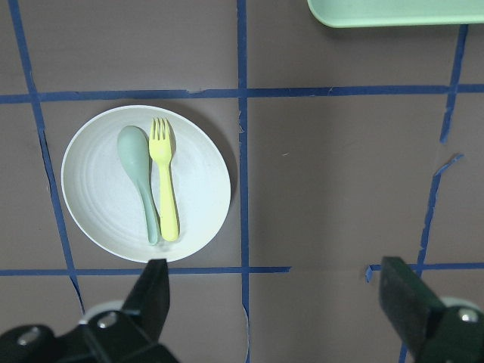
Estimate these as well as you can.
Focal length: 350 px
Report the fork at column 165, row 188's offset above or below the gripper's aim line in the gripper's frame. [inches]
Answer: Shift 1.1in down.
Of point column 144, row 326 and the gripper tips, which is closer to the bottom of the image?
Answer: Point column 144, row 326 is nearer the bottom of the image than the gripper tips.
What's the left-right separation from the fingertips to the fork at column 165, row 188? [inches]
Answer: 4.6in left, more or less.
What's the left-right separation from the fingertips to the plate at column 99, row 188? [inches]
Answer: 7.9in left, more or less.
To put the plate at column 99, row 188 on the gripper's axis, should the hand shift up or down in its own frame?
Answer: It's down.
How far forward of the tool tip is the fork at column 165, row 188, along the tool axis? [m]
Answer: The fork at column 165, row 188 is 0.266m ahead.
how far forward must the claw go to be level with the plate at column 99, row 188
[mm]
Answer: 269mm from the fingertips.
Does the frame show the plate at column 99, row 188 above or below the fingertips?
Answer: The plate at column 99, row 188 appears above the fingertips in the frame.
